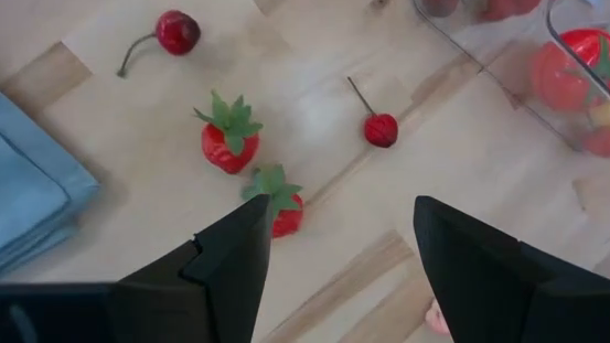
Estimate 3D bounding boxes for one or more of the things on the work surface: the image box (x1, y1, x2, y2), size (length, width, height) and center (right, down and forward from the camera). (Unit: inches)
red strawberry: [194, 90, 263, 174], [1.7, 1.2, 1.3], [-1.7, -0.8, 8.0] in
red strawberry: [347, 77, 398, 148], [1.8, 0.8, 0.7], [1.8, -1.5, 9.0] in

